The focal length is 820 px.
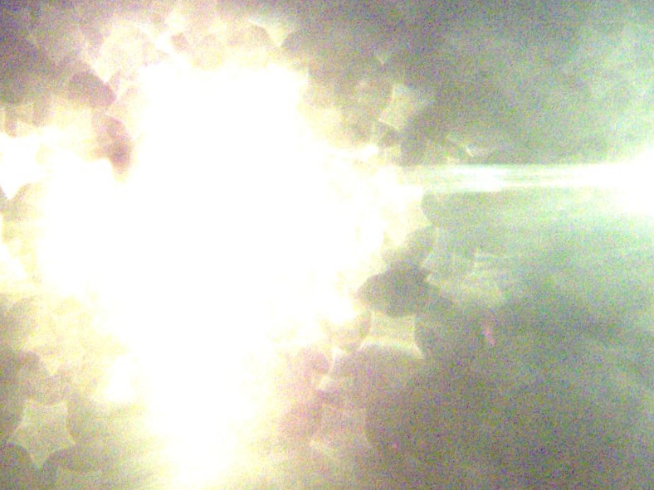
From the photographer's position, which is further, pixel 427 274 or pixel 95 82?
pixel 95 82

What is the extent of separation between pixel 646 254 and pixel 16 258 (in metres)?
8.85

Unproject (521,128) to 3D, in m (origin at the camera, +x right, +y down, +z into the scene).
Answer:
(7.21, -4.32, 32.91)

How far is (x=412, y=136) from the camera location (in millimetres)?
27229

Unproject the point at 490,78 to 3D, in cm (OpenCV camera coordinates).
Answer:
(612, -616, 3270)

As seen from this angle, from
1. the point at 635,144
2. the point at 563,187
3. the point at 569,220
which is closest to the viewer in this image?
the point at 569,220

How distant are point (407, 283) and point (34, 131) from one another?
9915 millimetres

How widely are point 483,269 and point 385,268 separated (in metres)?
1.21

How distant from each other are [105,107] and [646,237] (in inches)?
491

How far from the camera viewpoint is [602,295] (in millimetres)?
9144

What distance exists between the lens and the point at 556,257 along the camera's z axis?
12.2 meters

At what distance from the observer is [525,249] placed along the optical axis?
1301 centimetres

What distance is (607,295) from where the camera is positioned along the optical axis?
908 cm

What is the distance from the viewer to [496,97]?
3229 centimetres

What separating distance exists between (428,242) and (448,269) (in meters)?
2.96

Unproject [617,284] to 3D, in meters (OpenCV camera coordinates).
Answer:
(3.15, 0.39, 10.05)

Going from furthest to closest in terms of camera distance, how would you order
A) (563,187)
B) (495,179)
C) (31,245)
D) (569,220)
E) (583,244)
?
1. (563,187)
2. (495,179)
3. (569,220)
4. (583,244)
5. (31,245)

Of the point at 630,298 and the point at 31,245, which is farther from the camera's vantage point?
the point at 31,245

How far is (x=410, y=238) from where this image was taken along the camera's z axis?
1435cm

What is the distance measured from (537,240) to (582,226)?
2915 millimetres

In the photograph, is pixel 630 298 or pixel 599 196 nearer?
pixel 630 298

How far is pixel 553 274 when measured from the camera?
419 inches

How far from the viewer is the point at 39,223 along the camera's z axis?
14.0m
